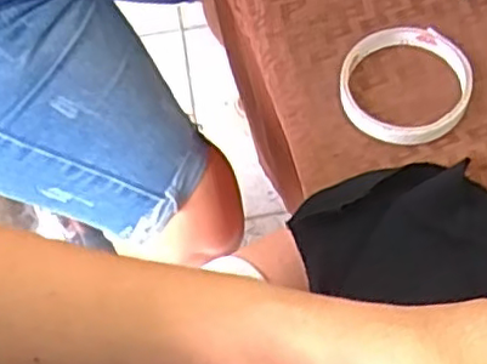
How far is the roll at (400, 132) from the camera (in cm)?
47.0
